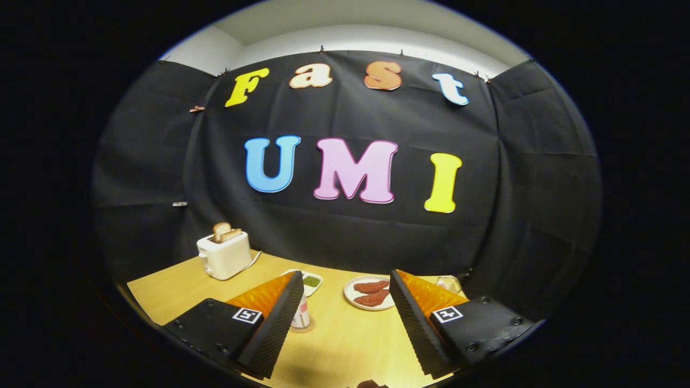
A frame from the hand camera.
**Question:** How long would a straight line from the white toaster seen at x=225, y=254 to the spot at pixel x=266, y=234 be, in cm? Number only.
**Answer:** 32.5

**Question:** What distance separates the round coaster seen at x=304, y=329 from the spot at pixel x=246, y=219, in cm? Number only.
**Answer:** 69.5

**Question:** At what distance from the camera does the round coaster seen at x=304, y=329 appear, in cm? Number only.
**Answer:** 32.1

